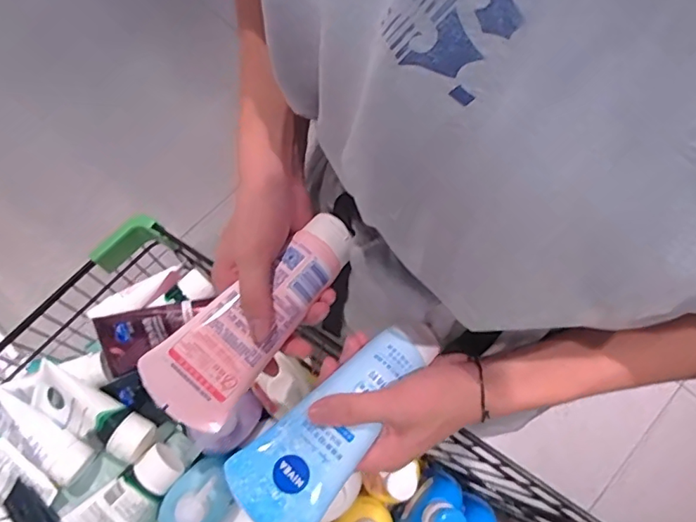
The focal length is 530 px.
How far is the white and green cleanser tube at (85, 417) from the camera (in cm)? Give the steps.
Endpoints: (35, 374), (150, 446)
Physical size ≈ 15.4 cm
Size in the image = √((150 − 35)² + (446 − 374)²) = 136 px
Distance = focal length × physical size / size in the image = 530 × 15.4 / 136 = 60.0 cm
